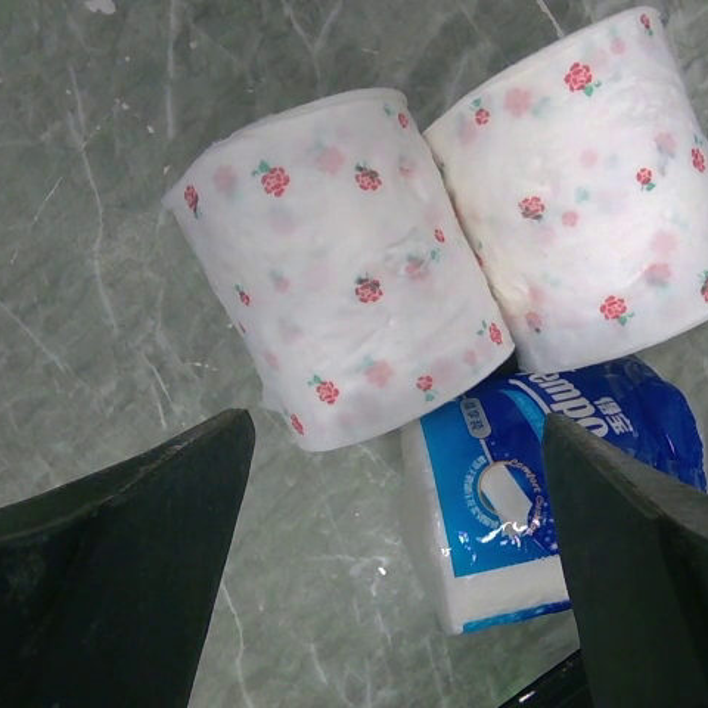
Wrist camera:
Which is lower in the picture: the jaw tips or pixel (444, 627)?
pixel (444, 627)

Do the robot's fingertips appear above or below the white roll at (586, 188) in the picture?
below

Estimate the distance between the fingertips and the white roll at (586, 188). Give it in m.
0.115

